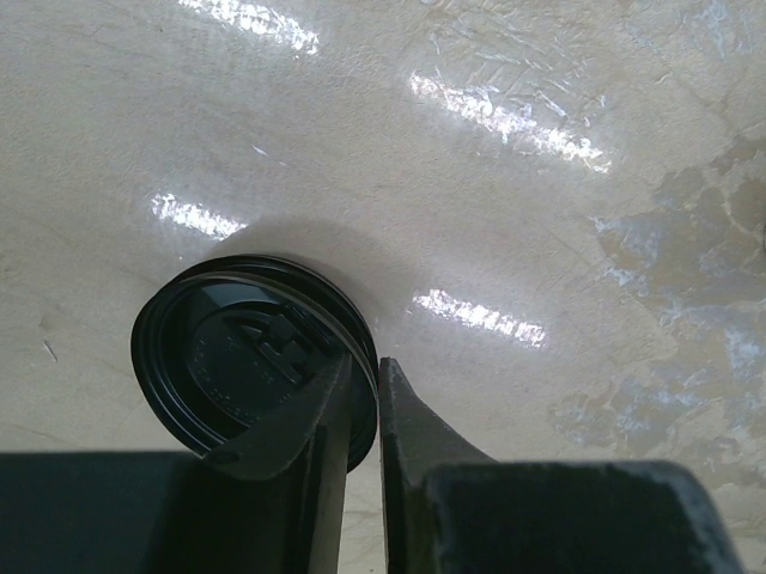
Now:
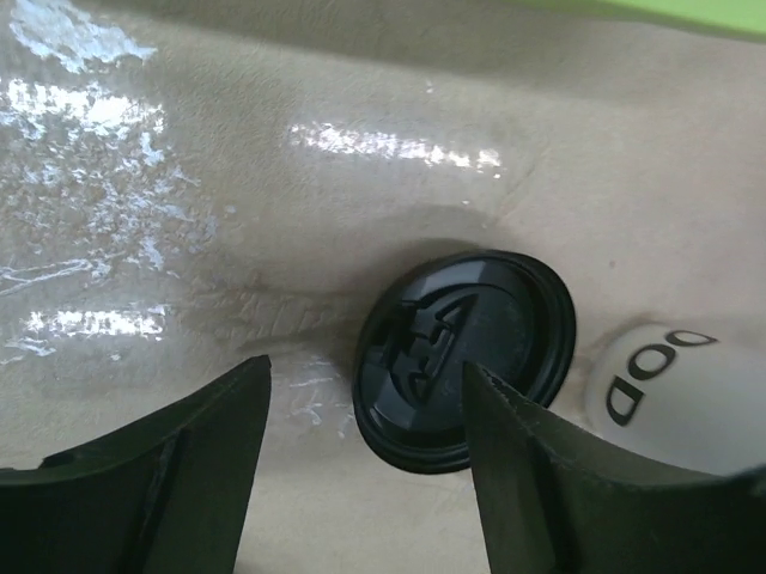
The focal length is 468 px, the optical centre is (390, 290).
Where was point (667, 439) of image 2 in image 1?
out of view
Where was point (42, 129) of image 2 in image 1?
out of view
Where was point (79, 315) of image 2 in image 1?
out of view
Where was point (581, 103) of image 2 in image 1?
out of view
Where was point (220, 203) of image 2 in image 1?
out of view
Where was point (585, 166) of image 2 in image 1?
out of view
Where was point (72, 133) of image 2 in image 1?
out of view
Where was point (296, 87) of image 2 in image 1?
out of view
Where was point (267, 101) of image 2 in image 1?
out of view
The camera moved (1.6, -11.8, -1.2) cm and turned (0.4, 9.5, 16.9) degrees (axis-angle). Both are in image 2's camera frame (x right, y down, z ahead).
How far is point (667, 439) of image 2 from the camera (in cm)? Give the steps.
Same point in image 1: out of view, so can't triangulate
Depth by eye ≈ 16.6 cm
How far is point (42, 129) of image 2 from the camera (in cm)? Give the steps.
Same point in image 1: out of view, so can't triangulate
Depth by eye ≈ 13.1 cm
